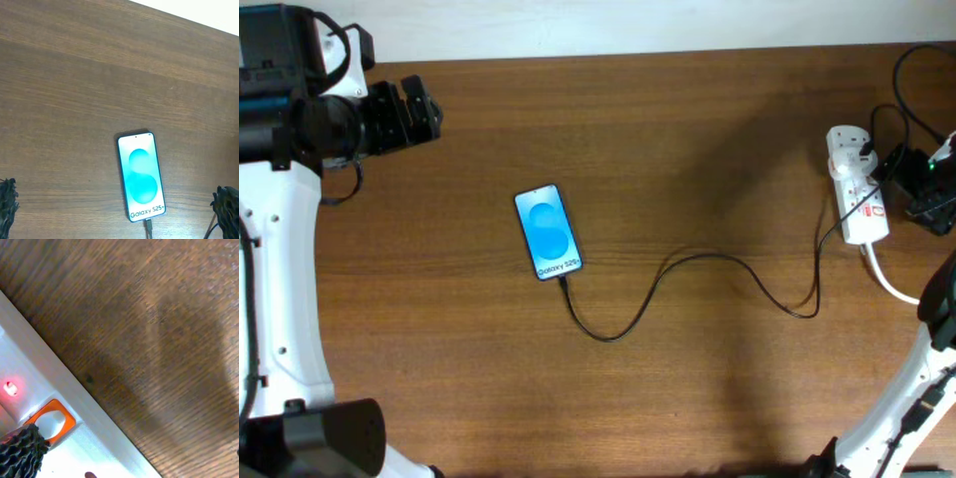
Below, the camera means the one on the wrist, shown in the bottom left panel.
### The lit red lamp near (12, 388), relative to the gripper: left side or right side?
That's left.

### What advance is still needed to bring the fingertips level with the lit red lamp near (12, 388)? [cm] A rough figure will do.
About 1 centimetre, forward only.

